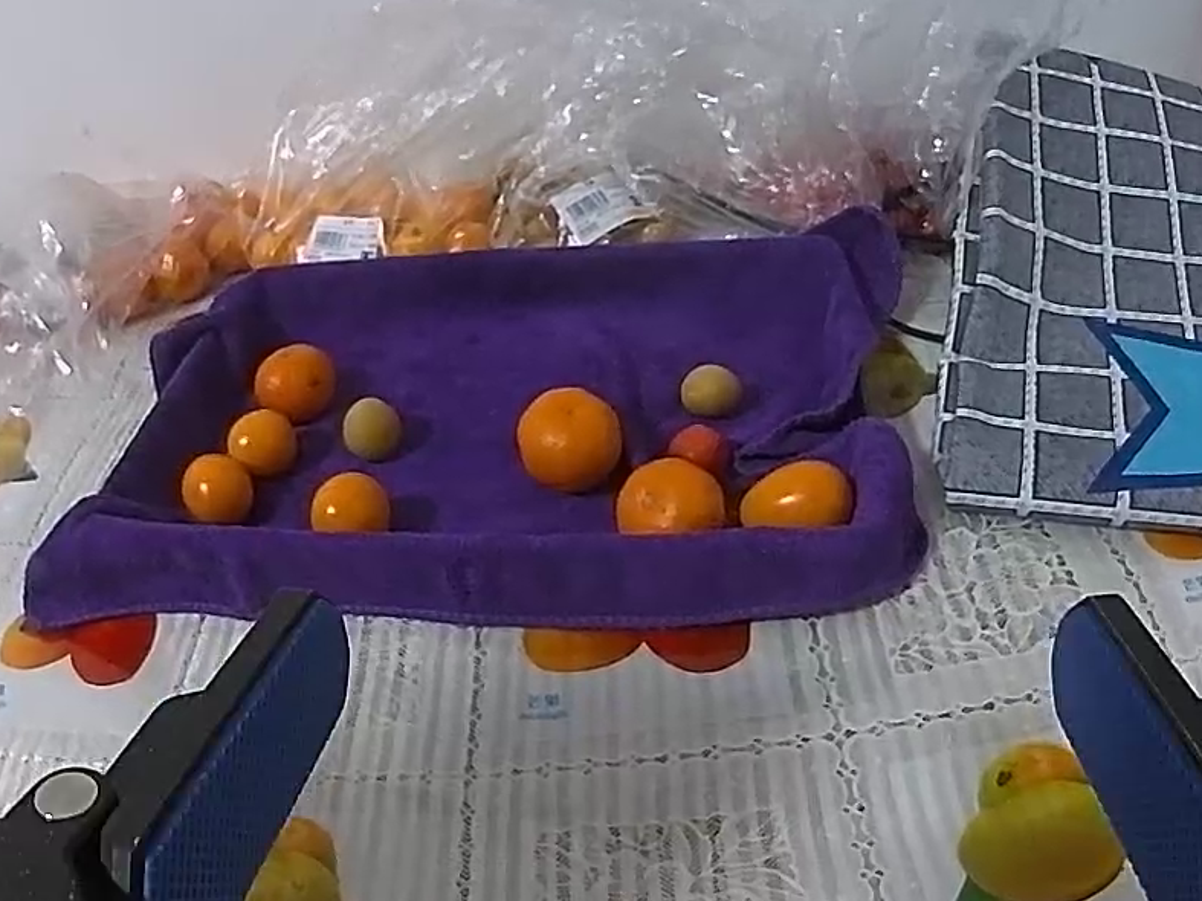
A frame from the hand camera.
Edge to edge, the large orange @ (568, 437) spans 43 mm.
Comparing the purple towel @ (457, 341) with the oval orange fruit @ (805, 492), the object at greater depth is the purple towel.
Relative to the camera, the large orange @ (568, 437) sits at a depth of 373 mm.
